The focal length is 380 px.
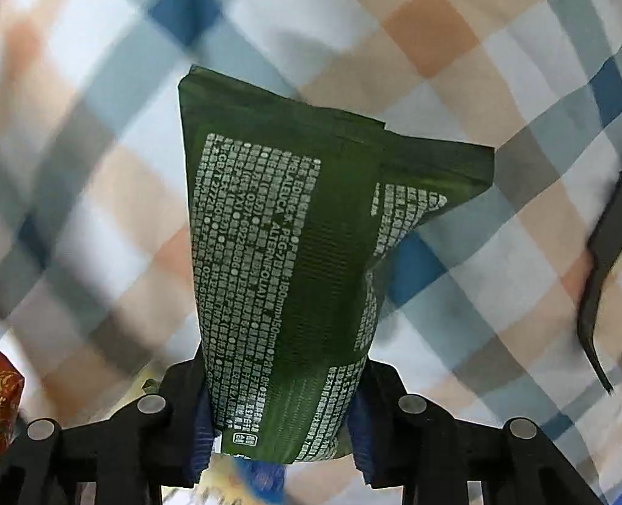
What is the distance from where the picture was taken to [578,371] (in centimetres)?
16.4

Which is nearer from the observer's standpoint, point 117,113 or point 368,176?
point 368,176

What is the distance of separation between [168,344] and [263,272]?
4.02 inches

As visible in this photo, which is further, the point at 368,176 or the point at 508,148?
the point at 508,148

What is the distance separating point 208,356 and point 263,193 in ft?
0.136

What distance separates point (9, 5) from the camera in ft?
0.404

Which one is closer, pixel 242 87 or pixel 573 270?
pixel 242 87

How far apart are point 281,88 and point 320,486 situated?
0.196m

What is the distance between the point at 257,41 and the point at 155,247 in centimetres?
9.1

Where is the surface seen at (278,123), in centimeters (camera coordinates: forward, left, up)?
(7.8, 0.7, 2.8)

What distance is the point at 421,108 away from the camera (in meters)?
0.130

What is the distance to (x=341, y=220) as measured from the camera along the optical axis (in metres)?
0.077

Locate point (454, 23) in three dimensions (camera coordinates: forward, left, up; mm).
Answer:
(118, -57, 87)

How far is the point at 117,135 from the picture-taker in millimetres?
133

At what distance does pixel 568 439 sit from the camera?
17.0 centimetres

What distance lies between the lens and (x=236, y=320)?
3.24 inches

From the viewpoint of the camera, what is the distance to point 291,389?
87 mm

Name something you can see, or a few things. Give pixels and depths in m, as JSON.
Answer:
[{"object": "soft pack", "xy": [302, 261], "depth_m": 0.079}]
